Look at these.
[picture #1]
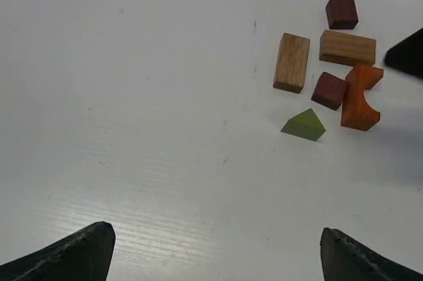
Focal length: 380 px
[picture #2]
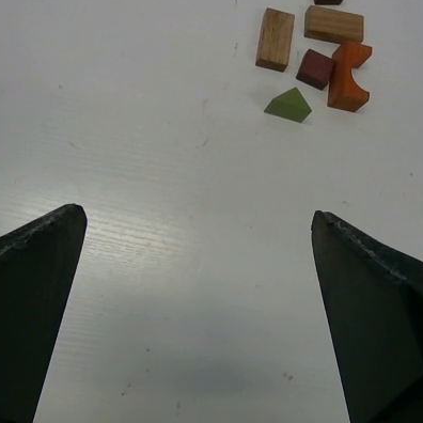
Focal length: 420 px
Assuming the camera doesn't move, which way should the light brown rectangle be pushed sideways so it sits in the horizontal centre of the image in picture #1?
left
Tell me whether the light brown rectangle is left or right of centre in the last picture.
right
